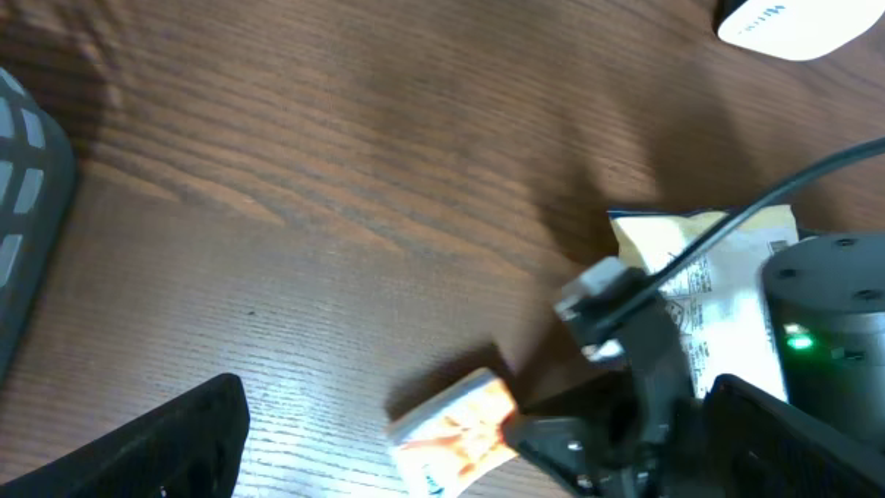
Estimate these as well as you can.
The gap between the jaw tips and the white scanner is about 34.2 centimeters.
